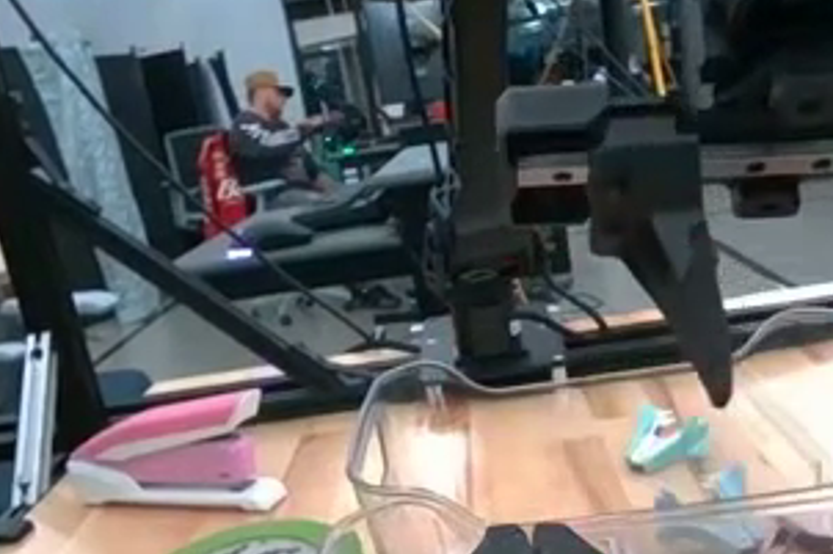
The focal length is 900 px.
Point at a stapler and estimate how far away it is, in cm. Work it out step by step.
Location: (169, 458)
Edges: (176, 403), (176, 505)
Apparent size = 505 - 403 = 102 px
True size ≈ 7.2 cm
Depth = focal length * true size / apparent size = 900 * 7.2 / 102 = 63.5 cm
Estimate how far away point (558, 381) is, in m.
0.748
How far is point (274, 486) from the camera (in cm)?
61.5
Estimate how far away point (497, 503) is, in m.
0.563
